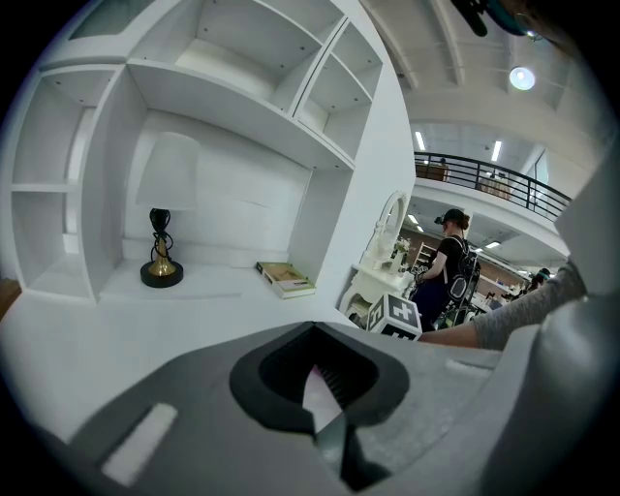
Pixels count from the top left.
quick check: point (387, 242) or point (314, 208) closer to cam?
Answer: point (314, 208)
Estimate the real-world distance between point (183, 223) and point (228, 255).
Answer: 0.205 m
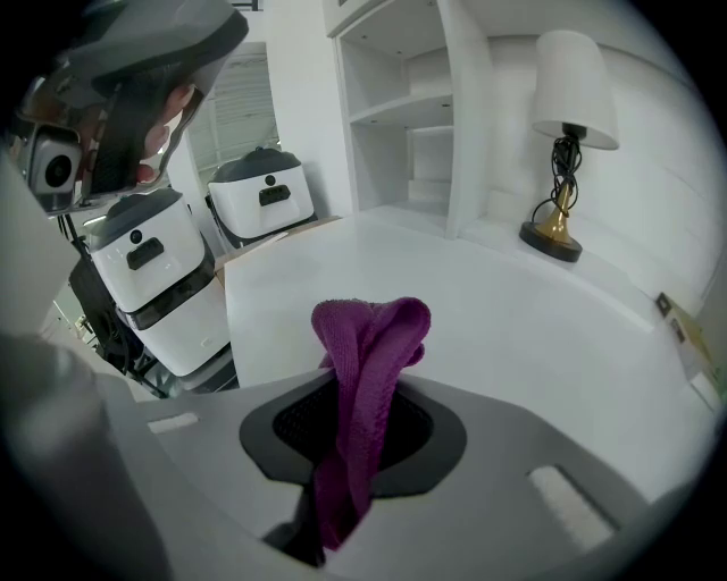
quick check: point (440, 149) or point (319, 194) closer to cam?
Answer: point (440, 149)
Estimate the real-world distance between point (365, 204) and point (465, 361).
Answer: 0.453 m
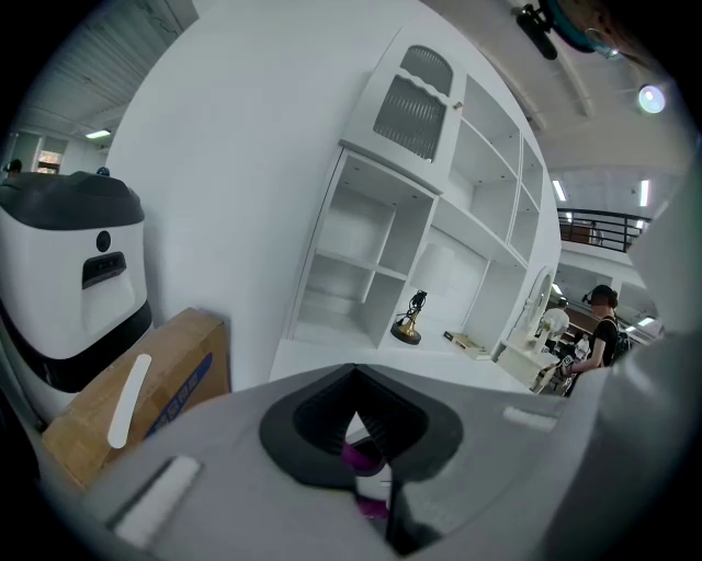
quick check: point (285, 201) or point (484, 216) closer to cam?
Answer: point (285, 201)
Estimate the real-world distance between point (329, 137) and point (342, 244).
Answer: 0.418 m
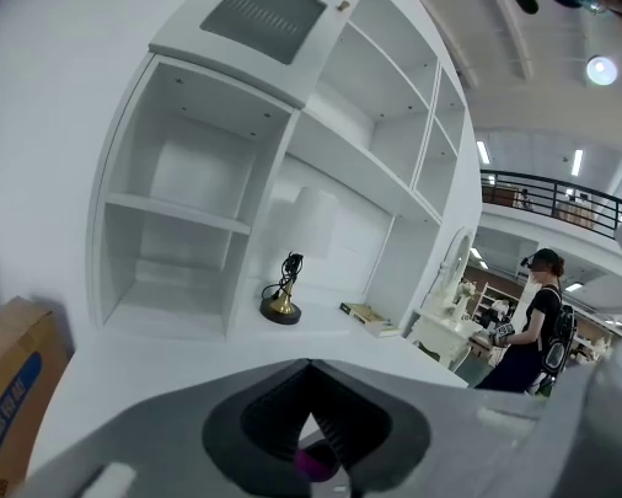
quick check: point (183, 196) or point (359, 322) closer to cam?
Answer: point (183, 196)
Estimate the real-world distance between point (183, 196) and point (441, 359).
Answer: 1.726 m
